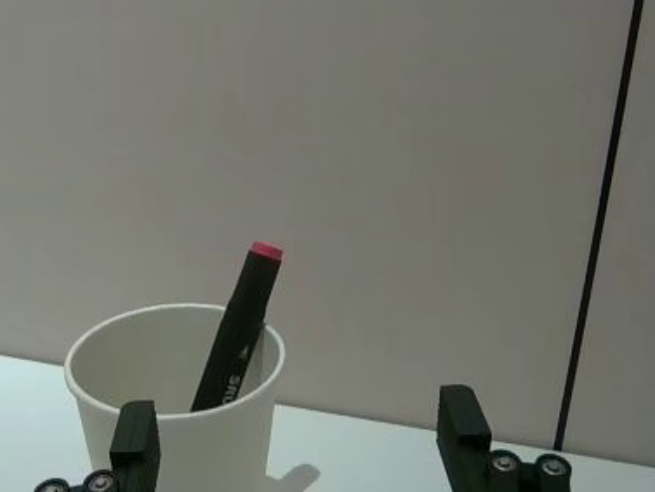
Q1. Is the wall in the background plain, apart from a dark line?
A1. Yes, it is.

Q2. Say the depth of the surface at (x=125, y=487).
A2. About 14.4cm

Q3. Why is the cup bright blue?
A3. It isn't blue; the cup is white.

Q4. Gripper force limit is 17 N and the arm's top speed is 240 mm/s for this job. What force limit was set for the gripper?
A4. 17 N

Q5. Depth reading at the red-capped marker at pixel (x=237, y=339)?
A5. About 29.2cm

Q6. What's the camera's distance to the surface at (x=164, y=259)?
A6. About 41.9cm

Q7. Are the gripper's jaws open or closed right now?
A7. They are open.

